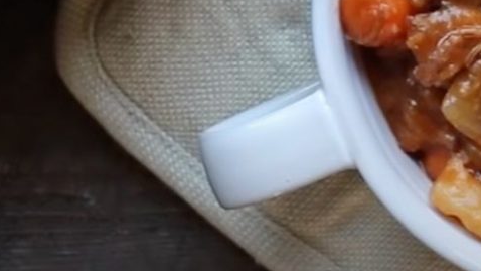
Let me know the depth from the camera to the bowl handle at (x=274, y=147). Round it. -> The distance between the lens and the bowl handle at (x=274, y=147) is 46 centimetres.
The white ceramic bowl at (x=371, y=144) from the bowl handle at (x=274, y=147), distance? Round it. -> The vector from the white ceramic bowl at (x=371, y=144) to the bowl handle at (x=274, y=147) has a length of 2 centimetres.
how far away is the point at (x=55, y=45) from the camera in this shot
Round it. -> From the viewpoint of this photo, the point at (x=55, y=45) is 53 centimetres away.
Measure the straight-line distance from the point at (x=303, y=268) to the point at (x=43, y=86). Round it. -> The straight-line distance between the point at (x=303, y=268) and the point at (x=43, y=86) is 7 centimetres.
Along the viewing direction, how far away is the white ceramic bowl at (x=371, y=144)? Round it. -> The distance from the camera to the white ceramic bowl at (x=371, y=144) comes out to 47 centimetres.
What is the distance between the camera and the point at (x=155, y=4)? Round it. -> The camera sees the point at (x=155, y=4) at a depth of 53 centimetres.
